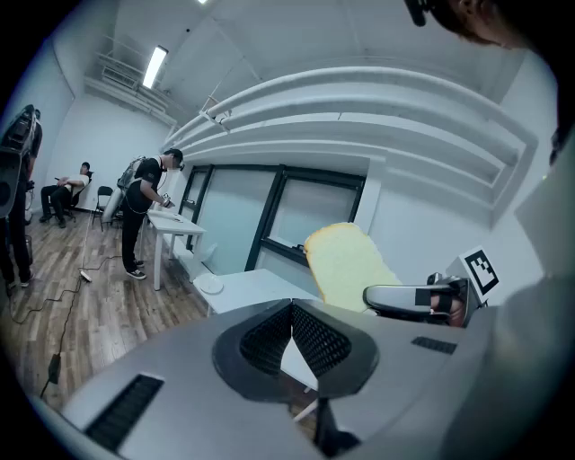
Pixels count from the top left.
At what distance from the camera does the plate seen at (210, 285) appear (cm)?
58.5
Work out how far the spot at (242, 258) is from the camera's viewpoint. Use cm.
166.3
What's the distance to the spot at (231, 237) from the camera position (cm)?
179.3
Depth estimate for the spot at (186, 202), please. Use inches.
101.6
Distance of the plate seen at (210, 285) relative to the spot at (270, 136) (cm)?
146.2
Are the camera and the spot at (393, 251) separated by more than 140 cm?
No
